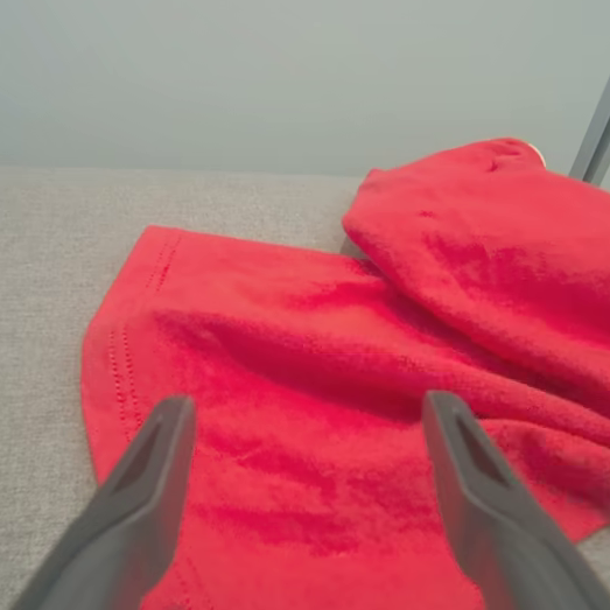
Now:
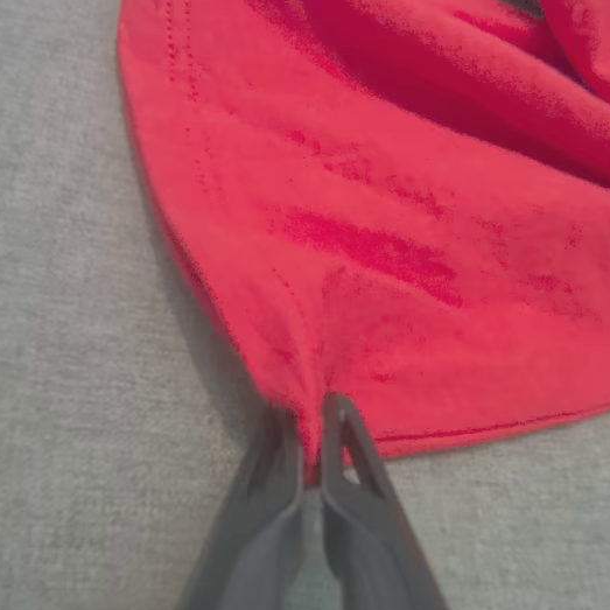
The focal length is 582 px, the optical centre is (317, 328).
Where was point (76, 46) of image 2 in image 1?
[62, 412]
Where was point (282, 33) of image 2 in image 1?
[209, 363]
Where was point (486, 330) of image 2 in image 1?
[396, 573]
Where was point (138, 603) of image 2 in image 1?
out of view
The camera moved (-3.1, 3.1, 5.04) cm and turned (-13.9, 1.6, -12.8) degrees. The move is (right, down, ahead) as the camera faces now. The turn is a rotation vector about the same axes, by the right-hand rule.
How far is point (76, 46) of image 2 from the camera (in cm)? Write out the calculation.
Match in image 1: (62, 412)
Lens distortion: small
With the camera's turn undone = (62, 412) rotated by (13.9, -1.6, 12.8) degrees = (44, 210)
Parallax in y = 210 - 46 = 164 px
Pixels from centre = 210 - 328 = -118 px
Depth = (focal length × move down - pixels from centre × move ahead) / parallax = (582 × 3.1 - (-118) × 5.04) / 164 = (1804.2 - (-594.72)) / 164 = 2398.92 / 164 = 14.6 cm
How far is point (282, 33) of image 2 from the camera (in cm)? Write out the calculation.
Match in image 1: (209, 363)
Lens distortion: small
With the camera's turn undone = (209, 363) rotated by (13.9, -1.6, 12.8) degrees = (201, 194)
Parallax in y = 194 - 33 = 161 px
Pixels from centre = 194 - 328 = -134 px
Depth = (focal length × move down - pixels from centre × move ahead) / parallax = (582 × 3.1 - (-134) × 5.04) / 161 = (1804.2 - (-675.36)) / 161 = 2479.56 / 161 = 15.4 cm
